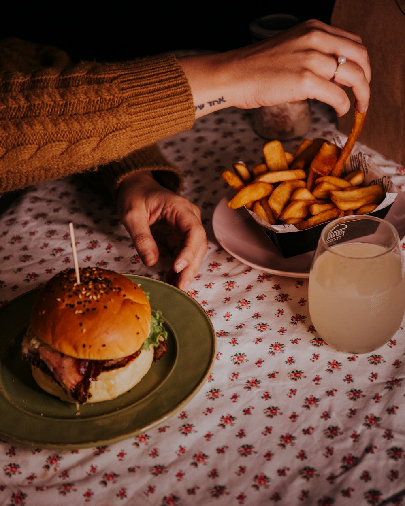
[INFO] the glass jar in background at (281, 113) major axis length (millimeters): 170
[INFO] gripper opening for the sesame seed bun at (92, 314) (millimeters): 102
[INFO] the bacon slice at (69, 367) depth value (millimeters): 641
